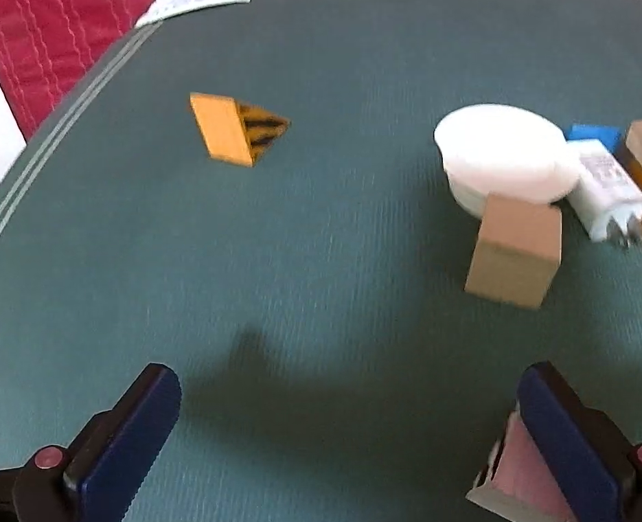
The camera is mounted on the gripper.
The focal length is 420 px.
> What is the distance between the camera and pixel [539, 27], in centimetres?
About 29.4 cm
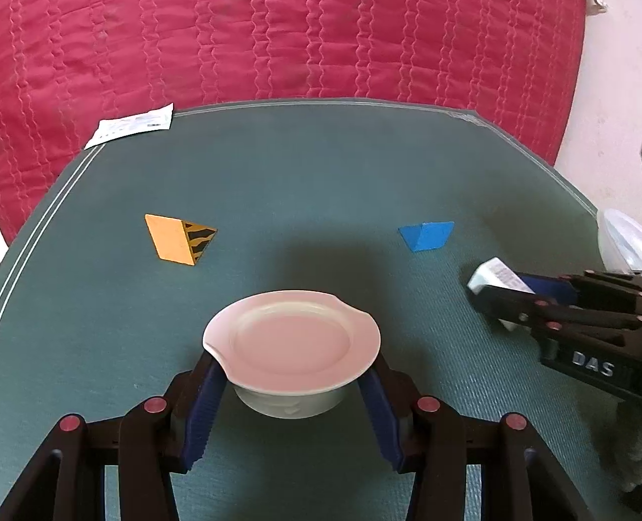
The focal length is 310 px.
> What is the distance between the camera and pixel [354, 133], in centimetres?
About 39.2 cm
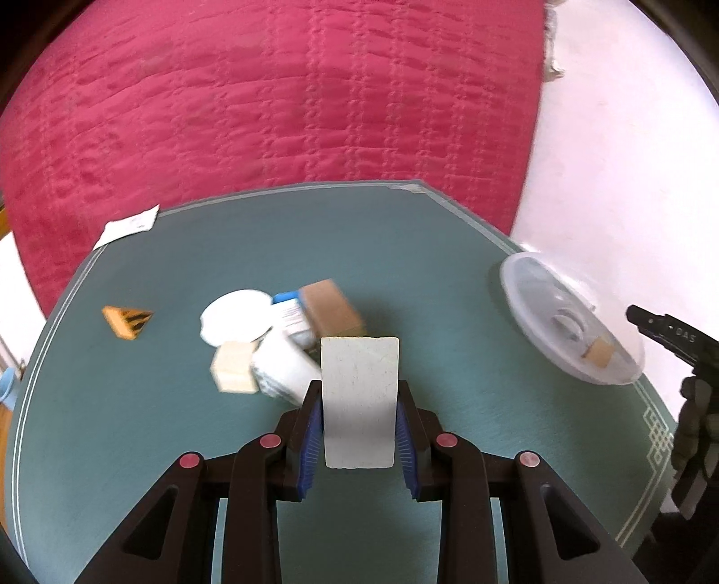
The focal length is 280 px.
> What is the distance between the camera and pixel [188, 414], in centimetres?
About 17.0 cm
